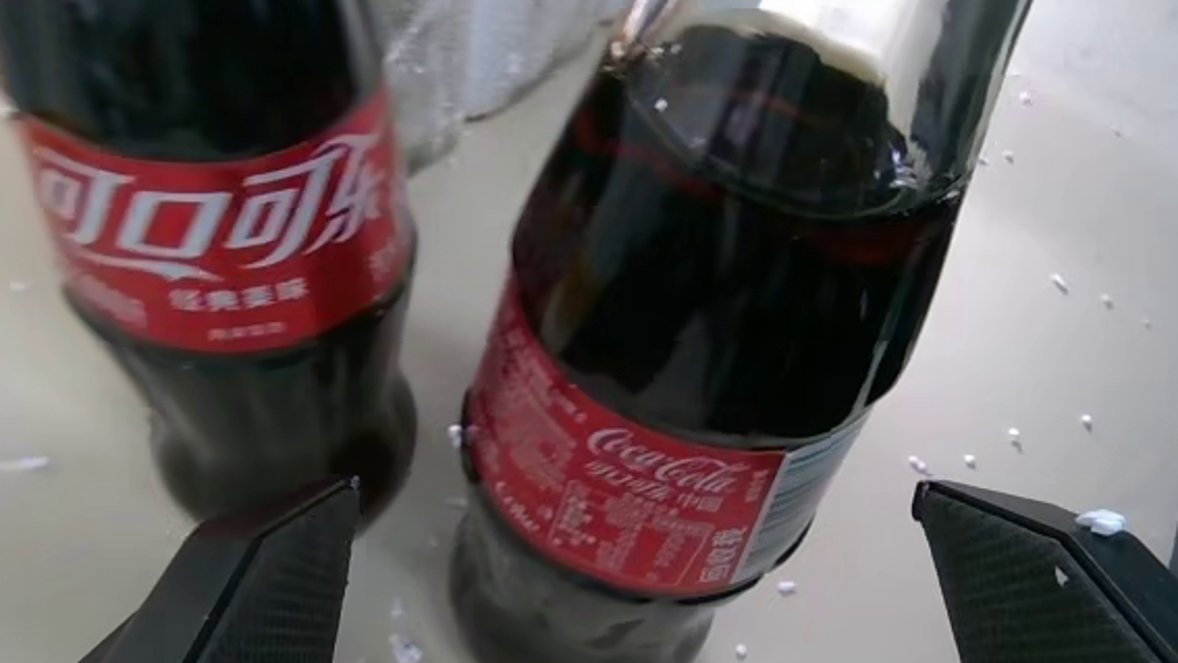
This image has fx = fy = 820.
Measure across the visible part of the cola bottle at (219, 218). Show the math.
Real size ≈ 4.9 cm
Edges: (58, 251), (404, 182)
Apparent size = √((404 − 58)² + (251 − 182)²) = 353 px
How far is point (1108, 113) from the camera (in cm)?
34.6
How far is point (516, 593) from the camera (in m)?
0.15
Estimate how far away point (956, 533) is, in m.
0.09
